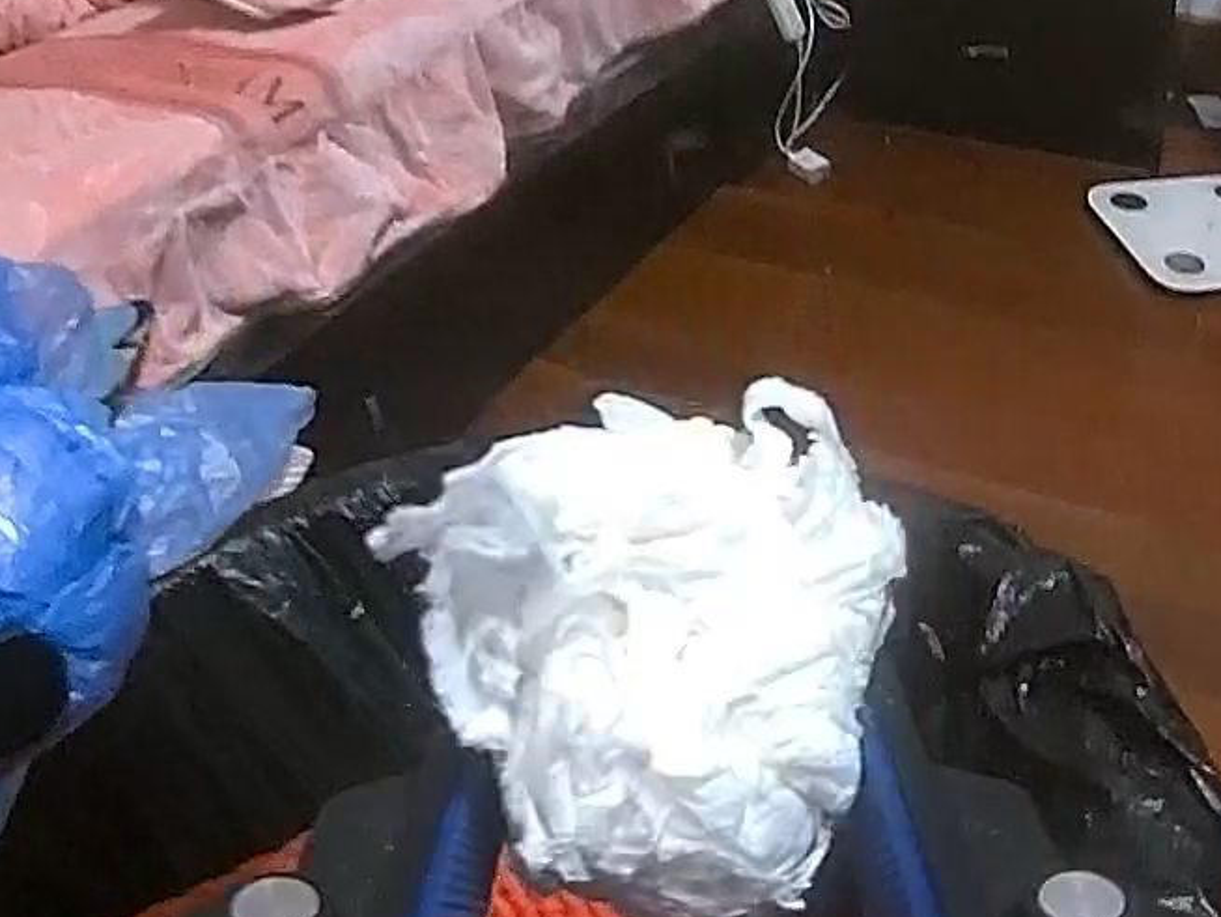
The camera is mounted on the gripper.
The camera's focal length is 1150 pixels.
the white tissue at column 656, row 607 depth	10 centimeters
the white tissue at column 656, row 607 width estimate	4 centimeters
